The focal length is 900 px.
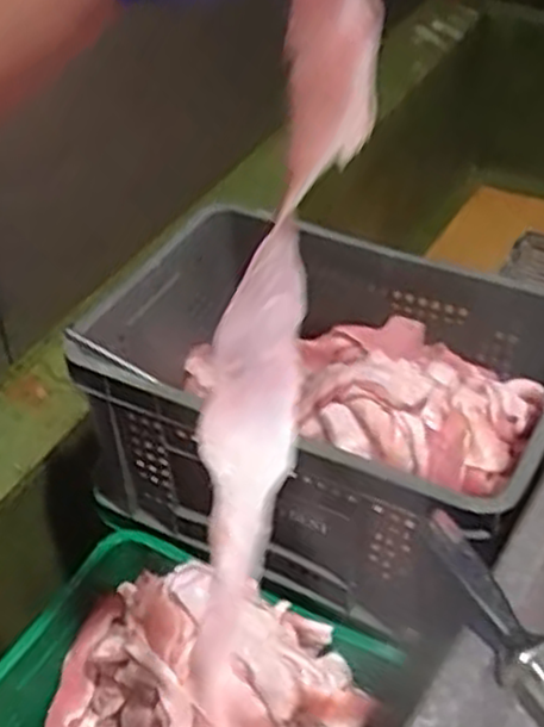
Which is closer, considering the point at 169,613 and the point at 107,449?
the point at 169,613

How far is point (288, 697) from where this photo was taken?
0.952 meters

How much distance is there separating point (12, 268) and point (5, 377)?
21.1 centimetres

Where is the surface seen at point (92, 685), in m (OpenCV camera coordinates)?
(-0.220, 0.395, 1.068)

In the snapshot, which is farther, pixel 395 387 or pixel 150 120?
pixel 150 120

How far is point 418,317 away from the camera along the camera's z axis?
1.170 meters

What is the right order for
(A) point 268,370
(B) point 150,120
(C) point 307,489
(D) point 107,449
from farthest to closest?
(B) point 150,120 → (D) point 107,449 → (C) point 307,489 → (A) point 268,370

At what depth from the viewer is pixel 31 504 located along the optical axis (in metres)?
1.271

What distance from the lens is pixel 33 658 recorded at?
1.098 metres

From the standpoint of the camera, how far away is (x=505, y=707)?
1.920 feet

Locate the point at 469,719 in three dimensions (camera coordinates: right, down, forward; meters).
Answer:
(0.127, 0.229, 0.573)

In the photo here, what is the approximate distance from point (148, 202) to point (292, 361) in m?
0.879

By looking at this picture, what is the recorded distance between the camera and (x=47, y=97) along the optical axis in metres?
1.373

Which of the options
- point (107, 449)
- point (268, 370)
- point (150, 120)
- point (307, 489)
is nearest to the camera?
point (268, 370)

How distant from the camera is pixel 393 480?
34.53 inches

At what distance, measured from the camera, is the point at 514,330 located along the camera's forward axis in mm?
1090

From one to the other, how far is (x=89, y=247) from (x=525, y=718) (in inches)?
39.85

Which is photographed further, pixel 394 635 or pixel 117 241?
pixel 117 241

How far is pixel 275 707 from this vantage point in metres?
0.948

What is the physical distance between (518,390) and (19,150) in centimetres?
84.8

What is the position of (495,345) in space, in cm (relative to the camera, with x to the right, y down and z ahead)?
(27.2, -2.1, 111.8)

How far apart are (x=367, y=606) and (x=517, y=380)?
1.084ft

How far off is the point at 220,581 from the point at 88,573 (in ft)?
2.440
